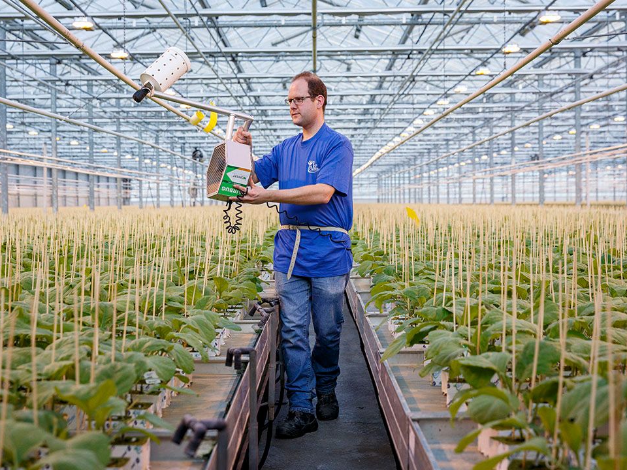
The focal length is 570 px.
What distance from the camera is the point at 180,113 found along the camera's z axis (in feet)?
14.6

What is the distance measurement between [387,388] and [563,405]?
1036mm

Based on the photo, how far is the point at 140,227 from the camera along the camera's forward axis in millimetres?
6620

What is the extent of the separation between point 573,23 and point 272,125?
19132mm

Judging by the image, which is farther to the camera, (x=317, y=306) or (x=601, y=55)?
(x=601, y=55)

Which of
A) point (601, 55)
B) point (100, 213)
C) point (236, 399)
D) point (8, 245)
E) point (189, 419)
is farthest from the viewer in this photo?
point (601, 55)

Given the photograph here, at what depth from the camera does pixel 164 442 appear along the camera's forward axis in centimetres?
147

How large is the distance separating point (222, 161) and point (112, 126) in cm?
2112

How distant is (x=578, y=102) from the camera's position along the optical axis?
5.92 m

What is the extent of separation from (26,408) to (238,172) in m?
1.14

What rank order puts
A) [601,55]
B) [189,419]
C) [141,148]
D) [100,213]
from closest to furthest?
[189,419], [100,213], [601,55], [141,148]

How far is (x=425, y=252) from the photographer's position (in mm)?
4270

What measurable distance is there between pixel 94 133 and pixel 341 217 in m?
20.7

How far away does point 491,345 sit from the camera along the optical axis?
1852 millimetres

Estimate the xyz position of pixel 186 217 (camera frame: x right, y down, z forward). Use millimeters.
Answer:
(-1960, -277, 8731)

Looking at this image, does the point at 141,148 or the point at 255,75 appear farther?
the point at 141,148

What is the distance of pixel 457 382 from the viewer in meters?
1.84

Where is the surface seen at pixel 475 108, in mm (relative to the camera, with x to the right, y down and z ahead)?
(5503, -4305, 19465)

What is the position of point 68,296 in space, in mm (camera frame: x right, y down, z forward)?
(-981, 245, 2262)

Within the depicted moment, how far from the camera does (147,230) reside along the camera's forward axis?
6.01 metres

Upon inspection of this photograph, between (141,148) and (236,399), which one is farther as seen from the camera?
(141,148)

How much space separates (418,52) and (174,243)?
7.49 meters

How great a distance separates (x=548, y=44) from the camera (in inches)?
138
